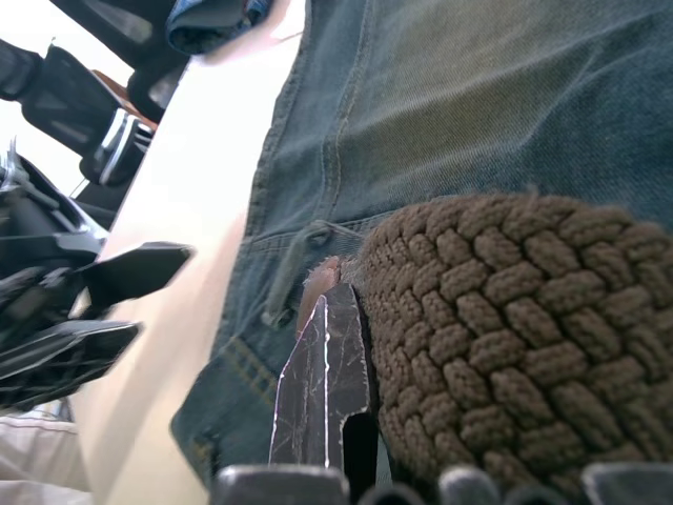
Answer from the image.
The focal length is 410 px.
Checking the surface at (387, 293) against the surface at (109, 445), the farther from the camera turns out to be the surface at (109, 445).
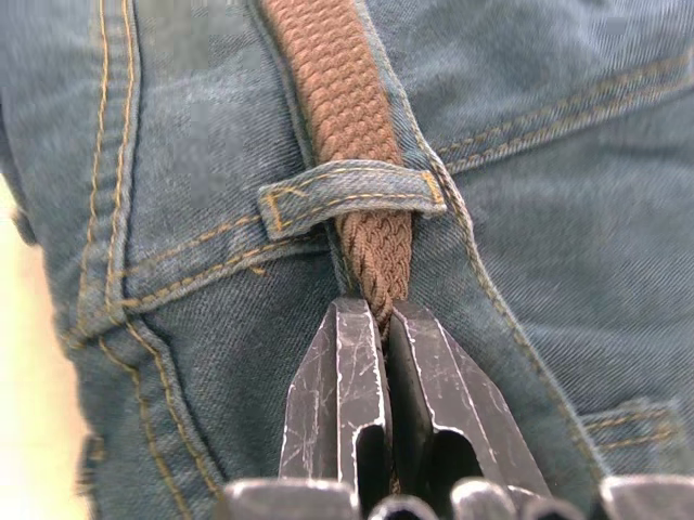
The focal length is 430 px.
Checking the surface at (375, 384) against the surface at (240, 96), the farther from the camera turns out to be the surface at (240, 96).
